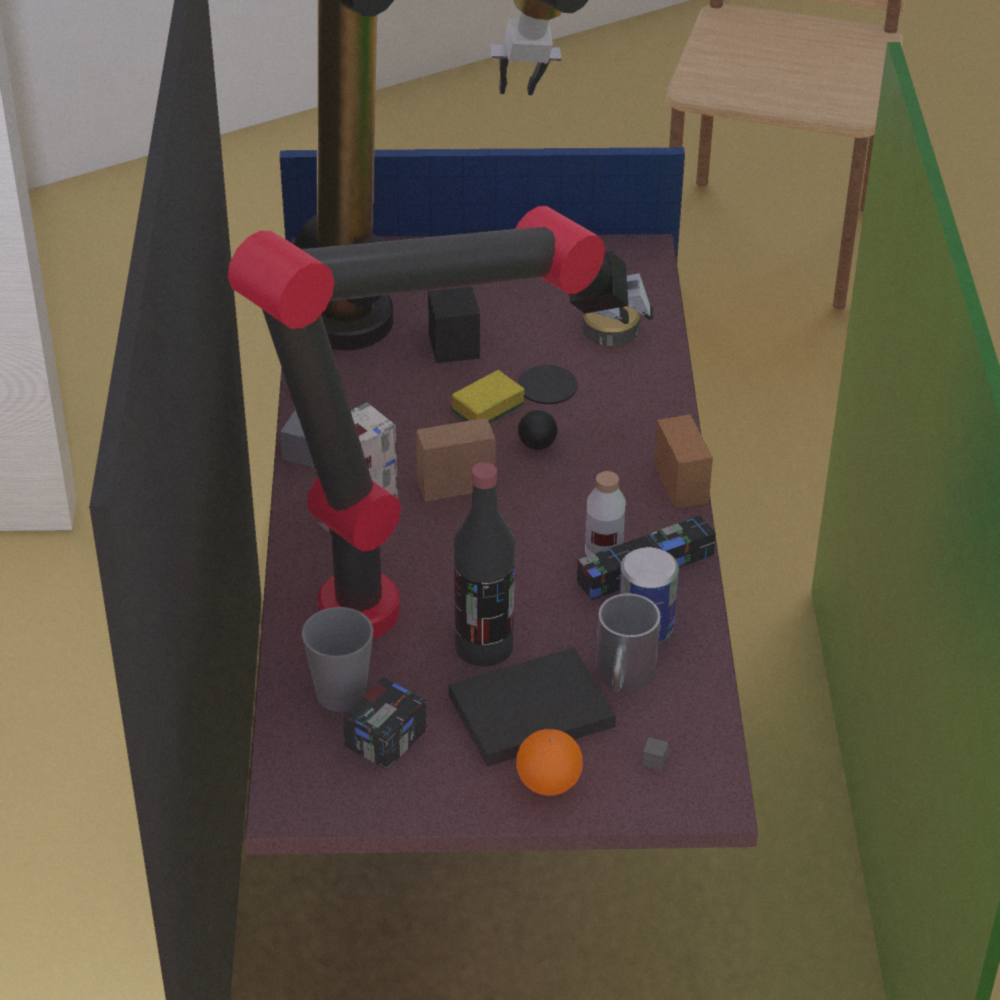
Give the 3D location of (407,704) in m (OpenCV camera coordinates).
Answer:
(-0.114, 0.251, 2.750)

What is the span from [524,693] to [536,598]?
0.197 meters

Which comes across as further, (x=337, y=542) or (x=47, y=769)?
(x=47, y=769)

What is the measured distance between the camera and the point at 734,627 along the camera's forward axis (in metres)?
4.097

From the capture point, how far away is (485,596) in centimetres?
279.4

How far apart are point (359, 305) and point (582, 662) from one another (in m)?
0.748

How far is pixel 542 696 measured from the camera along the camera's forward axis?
2808mm

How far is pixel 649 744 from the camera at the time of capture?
9.009 ft

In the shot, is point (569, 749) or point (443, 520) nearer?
point (569, 749)

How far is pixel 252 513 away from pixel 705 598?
122.8cm

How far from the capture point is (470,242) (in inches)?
105.39

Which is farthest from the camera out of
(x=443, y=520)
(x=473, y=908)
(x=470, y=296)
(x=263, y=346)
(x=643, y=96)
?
(x=643, y=96)

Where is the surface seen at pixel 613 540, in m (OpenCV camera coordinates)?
(0.152, 0.054, 2.997)

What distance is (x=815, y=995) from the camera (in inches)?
137.52

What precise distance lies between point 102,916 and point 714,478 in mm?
1510

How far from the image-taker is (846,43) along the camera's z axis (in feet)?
15.601

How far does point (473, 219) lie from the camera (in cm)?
357.0
